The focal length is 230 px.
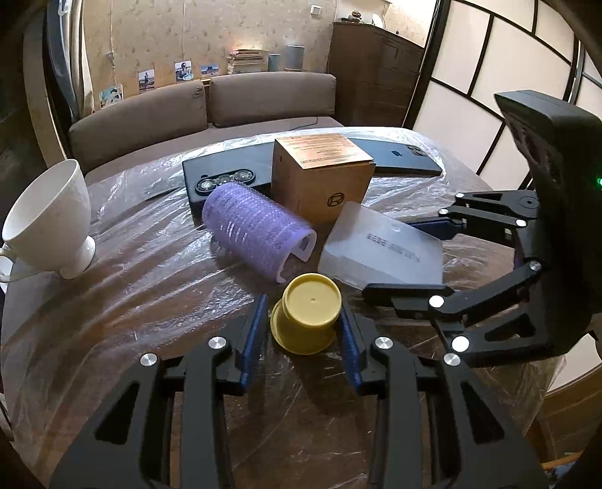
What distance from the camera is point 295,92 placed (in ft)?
4.432

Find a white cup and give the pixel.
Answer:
(49,218)

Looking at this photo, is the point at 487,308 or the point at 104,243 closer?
the point at 487,308

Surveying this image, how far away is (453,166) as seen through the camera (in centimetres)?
30.5

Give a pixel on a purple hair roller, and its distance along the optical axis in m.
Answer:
(256, 233), 0.126 m

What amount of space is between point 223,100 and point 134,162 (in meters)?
0.654

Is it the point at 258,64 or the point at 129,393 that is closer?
the point at 129,393

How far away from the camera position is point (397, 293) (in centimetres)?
11.1

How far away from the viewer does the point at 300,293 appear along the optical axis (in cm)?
9.2

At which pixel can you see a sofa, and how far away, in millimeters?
[263,101], 1295 millimeters

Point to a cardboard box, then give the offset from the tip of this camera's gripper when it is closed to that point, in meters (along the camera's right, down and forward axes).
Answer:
(320, 176), offset (0.014, -0.077, 0.004)

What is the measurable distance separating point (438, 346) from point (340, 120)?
189.5 cm

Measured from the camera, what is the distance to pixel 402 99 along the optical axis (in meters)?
1.577

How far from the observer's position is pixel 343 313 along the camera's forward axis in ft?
0.316

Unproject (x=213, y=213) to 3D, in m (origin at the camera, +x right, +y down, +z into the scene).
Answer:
(-0.053, -0.021, 0.138)

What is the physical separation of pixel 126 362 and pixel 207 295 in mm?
68

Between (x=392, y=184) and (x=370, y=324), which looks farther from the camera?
(x=392, y=184)

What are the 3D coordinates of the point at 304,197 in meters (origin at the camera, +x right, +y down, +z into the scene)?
(0.004, -0.030, 0.142)

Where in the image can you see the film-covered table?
[131, 301]

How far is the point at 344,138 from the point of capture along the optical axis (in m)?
0.160

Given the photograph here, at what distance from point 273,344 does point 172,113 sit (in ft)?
4.847

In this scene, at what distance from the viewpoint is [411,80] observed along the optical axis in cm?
145.3

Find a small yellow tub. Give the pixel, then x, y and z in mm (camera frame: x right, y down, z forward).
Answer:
(310, 301), at (5, 22, 91)
